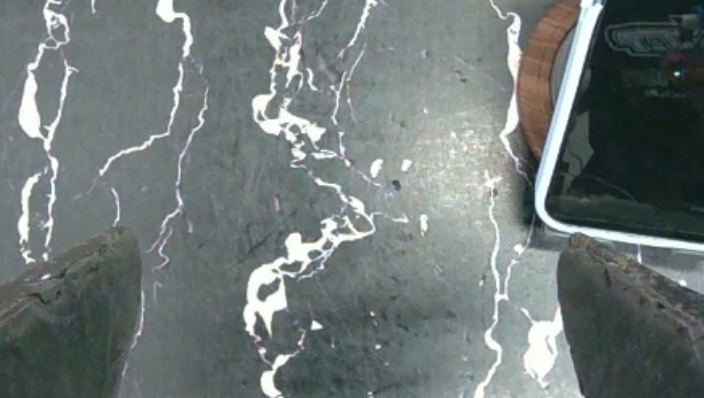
If I'm looking through this camera, how far away is the spot at pixel x=323, y=324? Answer: About 271 mm
Measure the spot at pixel x=236, y=161 to the spot at pixel x=314, y=136, straight line. Answer: About 33 mm
How much is the distance from the spot at pixel x=41, y=73 to the spot at pixel x=651, y=28? Answer: About 235 mm
Q: distance between the spot at pixel x=323, y=324 and the spot at pixel x=2, y=12? Answer: About 189 mm
